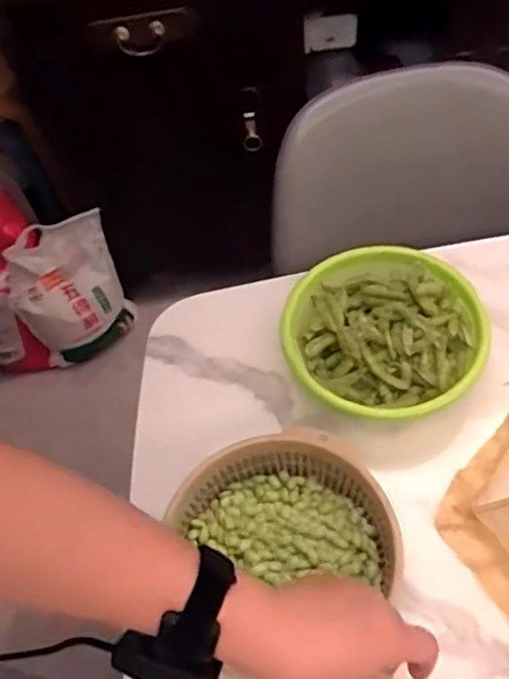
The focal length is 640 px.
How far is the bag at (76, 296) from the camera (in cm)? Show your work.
Opposite edges: (37, 224), (85, 361)
Physical size ~ 36.4 cm
Size in pixels = sqrt((85 - 37)**2 + (361 - 224)**2) = 145 px
Distance from the camera = focal length * physical size / size in pixels = 640 * 36.4 / 145 = 160.7 cm
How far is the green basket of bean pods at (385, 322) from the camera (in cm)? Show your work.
Opposite edges: (279, 332), (490, 332)
Physical size ~ 22.1 cm
Size in pixels = 490 - 279 = 211 px
Distance from the camera = focal length * physical size / size in pixels = 640 * 22.1 / 211 = 67.0 cm
